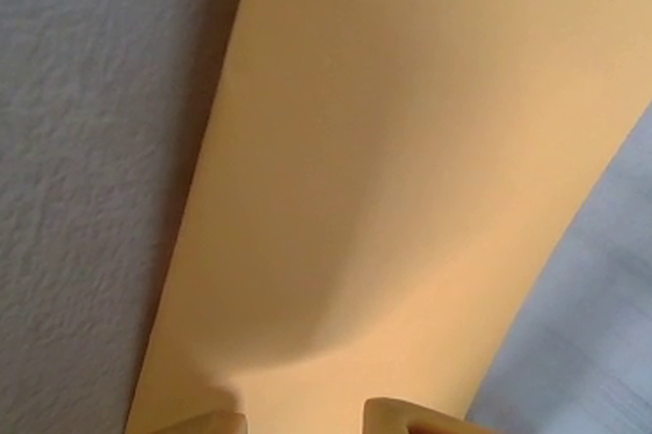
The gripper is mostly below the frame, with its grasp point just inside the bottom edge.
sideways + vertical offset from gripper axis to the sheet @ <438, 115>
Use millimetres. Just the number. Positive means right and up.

[18, 41]

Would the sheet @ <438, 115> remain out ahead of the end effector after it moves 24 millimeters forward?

no

